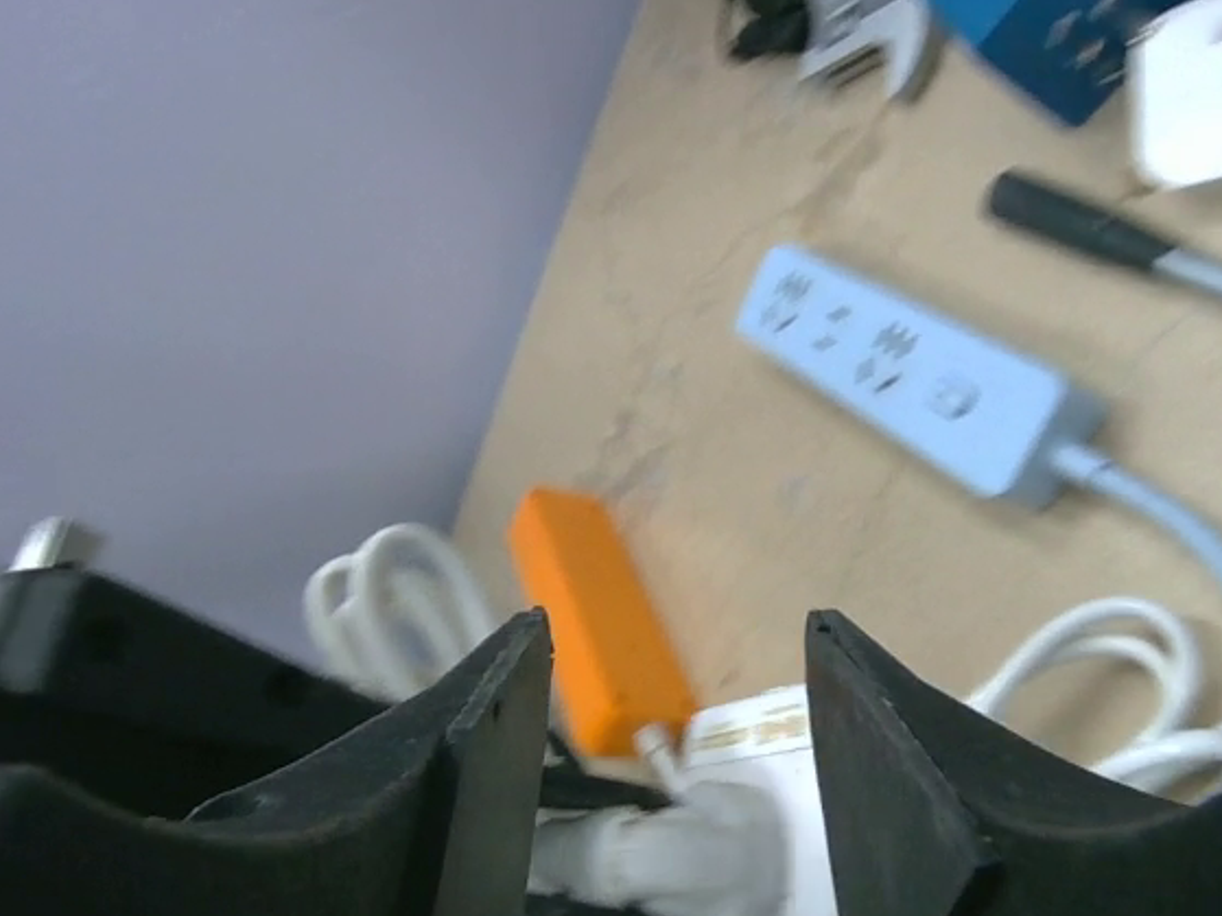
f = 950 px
Would cropping away the left half of this picture keep the power strip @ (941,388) in view? Answer: yes
With the camera turning rightward, would whatever is at the centre of the current view leave the shot earlier or later than the power strip? Answer: earlier
